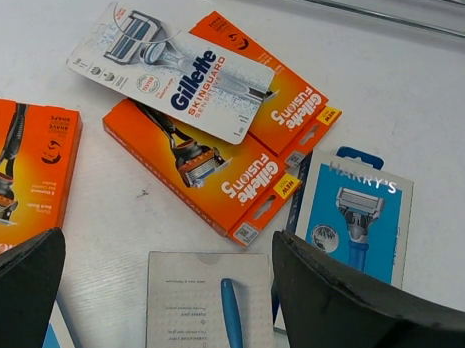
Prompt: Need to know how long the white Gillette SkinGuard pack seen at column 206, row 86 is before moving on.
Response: approximately 0.199 m

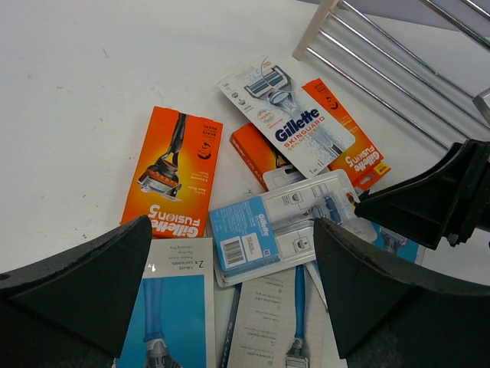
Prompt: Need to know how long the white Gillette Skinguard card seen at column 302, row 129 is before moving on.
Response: approximately 0.195 m

